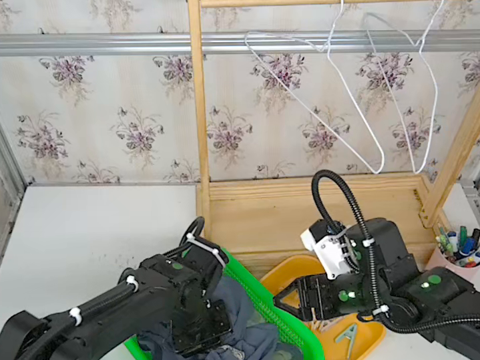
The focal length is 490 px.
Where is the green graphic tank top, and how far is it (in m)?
(288, 358), 0.880 m
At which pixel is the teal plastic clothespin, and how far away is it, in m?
(349, 333), 0.954 m
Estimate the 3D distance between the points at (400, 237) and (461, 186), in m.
0.728
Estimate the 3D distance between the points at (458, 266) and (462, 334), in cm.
44.6
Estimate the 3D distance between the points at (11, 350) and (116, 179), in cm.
82.4
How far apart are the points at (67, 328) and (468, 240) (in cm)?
78.8
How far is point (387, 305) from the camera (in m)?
0.604
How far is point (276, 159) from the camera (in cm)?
122.1
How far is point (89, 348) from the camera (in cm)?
49.0
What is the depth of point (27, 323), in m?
0.486
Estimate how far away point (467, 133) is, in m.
0.936
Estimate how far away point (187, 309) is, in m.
0.676
